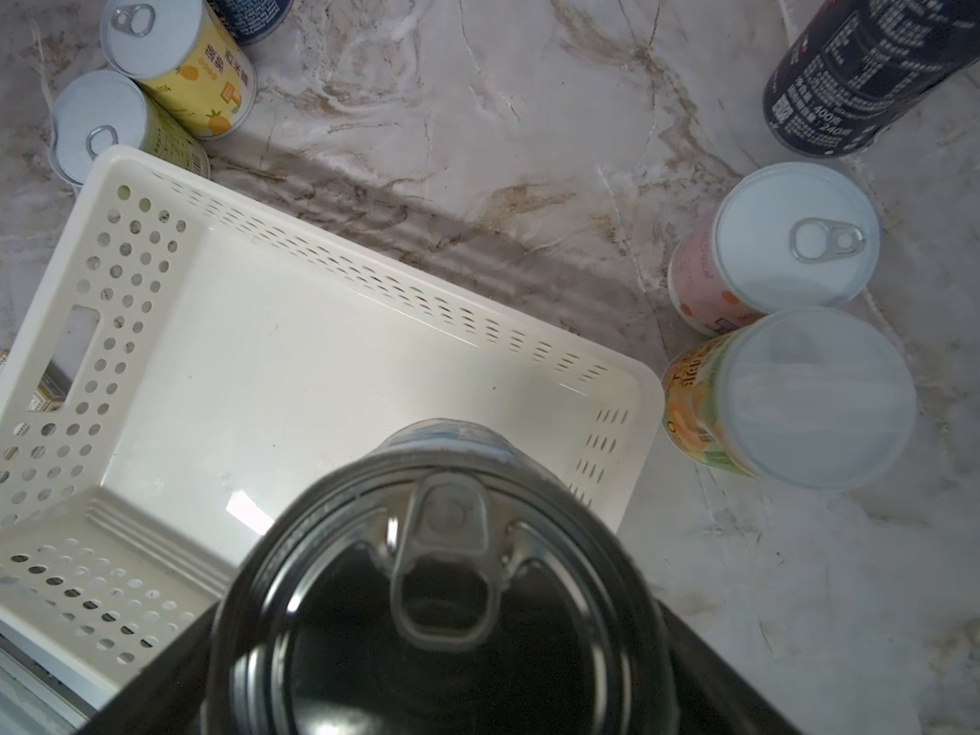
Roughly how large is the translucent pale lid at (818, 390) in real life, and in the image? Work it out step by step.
Real size ≈ 7.2 cm
Opposite edges: (787, 481), (846, 313)
Apparent size = sqrt((846 - 787)^2 + (481 - 313)^2) = 178 px
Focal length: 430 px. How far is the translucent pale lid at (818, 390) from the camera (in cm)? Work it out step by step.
Depth = focal length * real size / apparent size = 430 * 7.2 / 178 = 17.4 cm
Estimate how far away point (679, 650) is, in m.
0.08
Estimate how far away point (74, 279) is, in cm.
25.1
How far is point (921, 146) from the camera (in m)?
0.26
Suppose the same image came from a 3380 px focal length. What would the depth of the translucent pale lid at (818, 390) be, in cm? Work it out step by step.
Depth = focal length * real size / apparent size = 3380 * 7.2 / 178 = 136.7 cm
